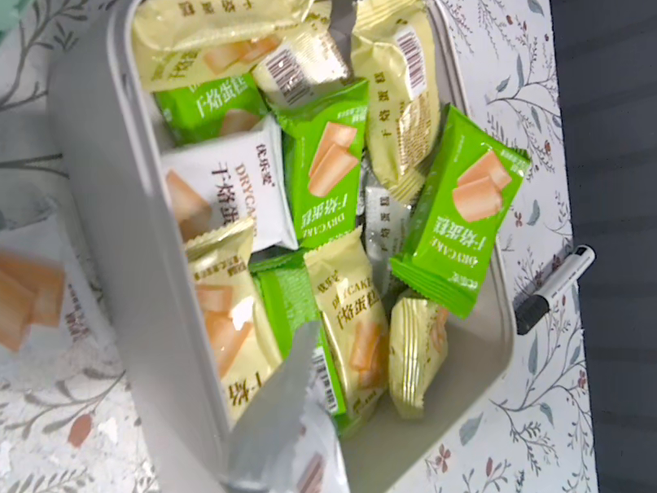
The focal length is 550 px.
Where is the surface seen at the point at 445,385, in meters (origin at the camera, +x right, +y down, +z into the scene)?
(0.055, 0.065, 0.285)

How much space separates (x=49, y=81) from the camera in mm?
184

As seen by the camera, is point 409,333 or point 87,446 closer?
point 87,446

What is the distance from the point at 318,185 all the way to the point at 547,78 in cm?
35.5

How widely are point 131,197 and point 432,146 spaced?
154mm

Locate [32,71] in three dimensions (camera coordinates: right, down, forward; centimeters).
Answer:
(-10.7, -5.9, 18.3)

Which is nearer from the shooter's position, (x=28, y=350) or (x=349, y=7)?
(x=28, y=350)

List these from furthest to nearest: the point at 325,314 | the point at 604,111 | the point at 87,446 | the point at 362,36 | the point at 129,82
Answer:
the point at 604,111, the point at 325,314, the point at 362,36, the point at 87,446, the point at 129,82

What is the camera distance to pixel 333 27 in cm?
24.1

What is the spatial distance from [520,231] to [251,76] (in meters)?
0.28

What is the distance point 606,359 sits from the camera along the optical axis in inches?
22.56

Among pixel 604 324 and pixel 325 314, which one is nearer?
pixel 325 314

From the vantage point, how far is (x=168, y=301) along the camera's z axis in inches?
6.55

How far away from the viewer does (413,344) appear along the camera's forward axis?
0.867ft

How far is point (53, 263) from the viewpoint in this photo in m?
0.17

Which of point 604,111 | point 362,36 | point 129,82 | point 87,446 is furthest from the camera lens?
point 604,111

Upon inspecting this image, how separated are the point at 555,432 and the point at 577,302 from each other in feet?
0.37

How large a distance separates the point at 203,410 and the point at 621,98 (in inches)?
21.05

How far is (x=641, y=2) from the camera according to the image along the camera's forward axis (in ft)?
1.81

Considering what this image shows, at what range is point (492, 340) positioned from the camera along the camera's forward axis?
30.4 cm

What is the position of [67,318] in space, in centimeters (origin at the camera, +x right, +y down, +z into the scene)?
(-8.7, 2.2, 17.0)

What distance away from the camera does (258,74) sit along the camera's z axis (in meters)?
0.24

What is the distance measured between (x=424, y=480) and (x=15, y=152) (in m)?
0.28
